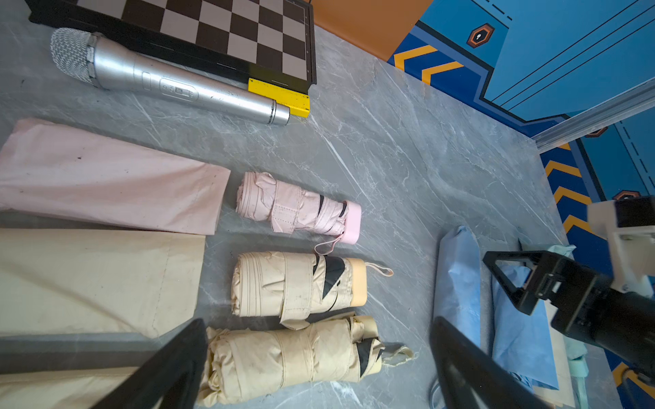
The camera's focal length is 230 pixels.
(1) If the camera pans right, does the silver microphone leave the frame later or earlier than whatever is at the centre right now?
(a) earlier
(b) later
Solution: a
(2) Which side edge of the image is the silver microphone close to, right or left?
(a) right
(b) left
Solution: b
